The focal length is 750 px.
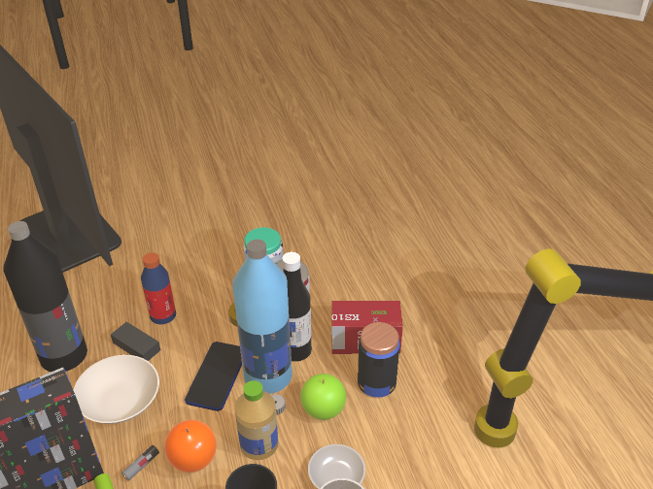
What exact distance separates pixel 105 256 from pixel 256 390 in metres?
0.466

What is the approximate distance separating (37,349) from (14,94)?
53.0 centimetres

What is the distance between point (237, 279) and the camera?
3.878 ft

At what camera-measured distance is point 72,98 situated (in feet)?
6.915

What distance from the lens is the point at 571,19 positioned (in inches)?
97.01

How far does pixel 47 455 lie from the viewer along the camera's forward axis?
1.102 m

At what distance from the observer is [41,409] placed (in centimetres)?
104.3

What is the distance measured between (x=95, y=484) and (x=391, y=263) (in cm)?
73.0

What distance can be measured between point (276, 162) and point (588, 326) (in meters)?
0.836

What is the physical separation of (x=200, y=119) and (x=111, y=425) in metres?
0.988

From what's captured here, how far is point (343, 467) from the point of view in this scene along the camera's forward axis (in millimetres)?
1205

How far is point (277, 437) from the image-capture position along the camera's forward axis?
1.225 m

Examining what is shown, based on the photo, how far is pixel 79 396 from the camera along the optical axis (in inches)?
50.55

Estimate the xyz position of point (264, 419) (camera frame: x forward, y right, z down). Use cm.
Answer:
(115.6, -9.6, 27.2)

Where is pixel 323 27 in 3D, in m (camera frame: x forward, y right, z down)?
(2.439, -0.011, -0.709)

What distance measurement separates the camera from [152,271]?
137.0 centimetres

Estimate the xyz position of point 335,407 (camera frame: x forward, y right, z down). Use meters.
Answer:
(1.241, 0.015, 0.270)

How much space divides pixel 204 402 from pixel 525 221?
2.713ft
